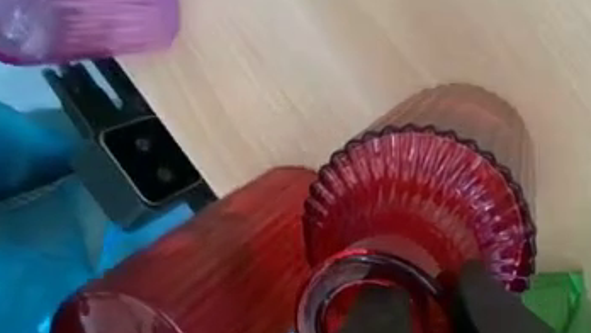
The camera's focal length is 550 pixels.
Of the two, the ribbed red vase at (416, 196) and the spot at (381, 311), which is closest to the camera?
the spot at (381, 311)
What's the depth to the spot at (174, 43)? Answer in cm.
24.4 cm
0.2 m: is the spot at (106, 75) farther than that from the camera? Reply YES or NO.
YES
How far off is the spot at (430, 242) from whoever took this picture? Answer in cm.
10.7 cm
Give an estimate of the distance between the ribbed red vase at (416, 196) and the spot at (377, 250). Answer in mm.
25 mm
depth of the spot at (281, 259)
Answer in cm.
18.3 cm
